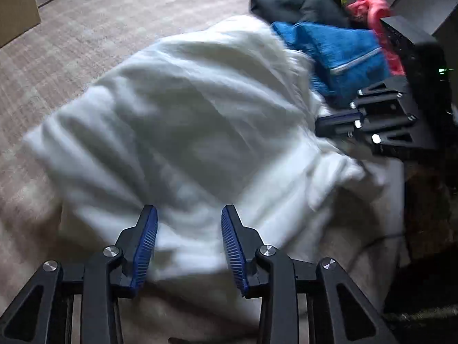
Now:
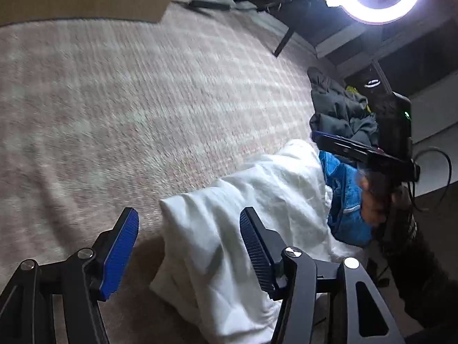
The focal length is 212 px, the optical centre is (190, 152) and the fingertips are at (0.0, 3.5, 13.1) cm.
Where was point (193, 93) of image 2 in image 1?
[79, 47]
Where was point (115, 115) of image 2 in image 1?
[14, 103]
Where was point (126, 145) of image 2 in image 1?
[25, 118]
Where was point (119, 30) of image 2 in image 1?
[10, 48]
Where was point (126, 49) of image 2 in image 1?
[16, 56]
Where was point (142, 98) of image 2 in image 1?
[33, 78]
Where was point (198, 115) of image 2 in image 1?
[87, 60]
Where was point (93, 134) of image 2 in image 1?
[2, 126]
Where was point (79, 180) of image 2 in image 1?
out of view
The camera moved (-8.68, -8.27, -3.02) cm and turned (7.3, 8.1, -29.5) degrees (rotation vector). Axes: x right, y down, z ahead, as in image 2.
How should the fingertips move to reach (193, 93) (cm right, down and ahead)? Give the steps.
In image 1: (79, 47)
Lens distortion: too large to triangulate
Depth ≈ 22.8 cm
Right of the camera ≈ 0.3 cm
Down from the camera ≈ -6.5 cm
Offset = (right, down, depth) − fingertips = (0.3, -6.5, 22.8) − (0.0, 3.5, 13.1) = (0.3, -10.0, 9.7) cm
Would the fingertips close on that exact spot? no
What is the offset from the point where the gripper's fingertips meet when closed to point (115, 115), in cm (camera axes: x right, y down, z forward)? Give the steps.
In image 1: (14, 103)
Lens distortion: too large to triangulate
Depth ≈ 16.6 cm
Right of the camera ≈ -6.2 cm
Down from the camera ≈ -3.1 cm
Offset = (right, down, depth) − fingertips = (-6.2, -3.1, 16.6) − (0.0, 3.5, 13.1) = (-6.2, -6.6, 3.5) cm
Would the fingertips close on that exact spot? no
